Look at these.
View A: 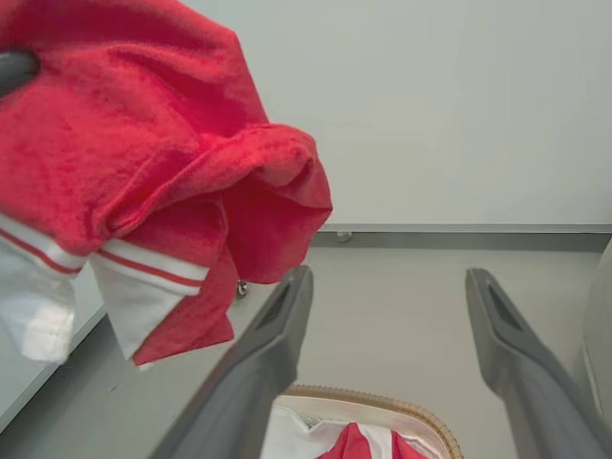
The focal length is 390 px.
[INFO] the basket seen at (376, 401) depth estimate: 38.7 centimetres
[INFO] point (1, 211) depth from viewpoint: 15.9 centimetres
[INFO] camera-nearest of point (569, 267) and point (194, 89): point (194, 89)
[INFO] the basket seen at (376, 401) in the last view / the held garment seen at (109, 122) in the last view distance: 34.6 centimetres
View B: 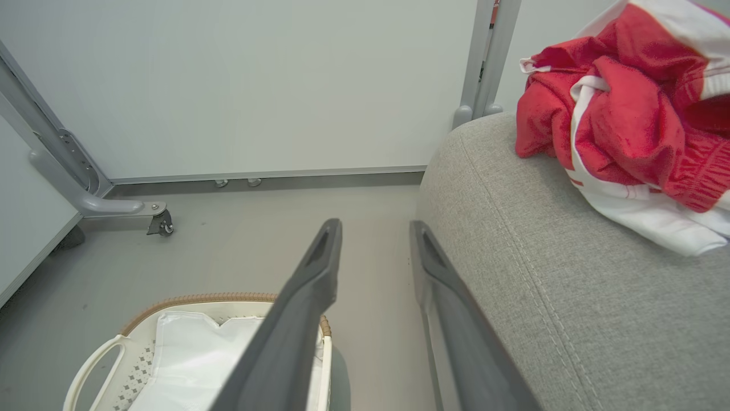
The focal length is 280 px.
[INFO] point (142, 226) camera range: 72.4 centimetres
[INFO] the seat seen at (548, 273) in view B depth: 20.3 centimetres
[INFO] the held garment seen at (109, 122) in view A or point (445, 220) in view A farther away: point (445, 220) in view A
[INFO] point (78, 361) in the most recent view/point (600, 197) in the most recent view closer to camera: point (600, 197) in the most recent view
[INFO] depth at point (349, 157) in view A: 68.9 centimetres
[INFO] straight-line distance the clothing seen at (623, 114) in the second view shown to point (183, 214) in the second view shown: 88.1 centimetres
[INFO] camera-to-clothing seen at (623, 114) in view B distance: 17.6 centimetres
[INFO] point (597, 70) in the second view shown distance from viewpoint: 20.9 centimetres
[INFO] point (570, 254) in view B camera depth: 20.3 centimetres
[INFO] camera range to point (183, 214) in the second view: 75.3 centimetres
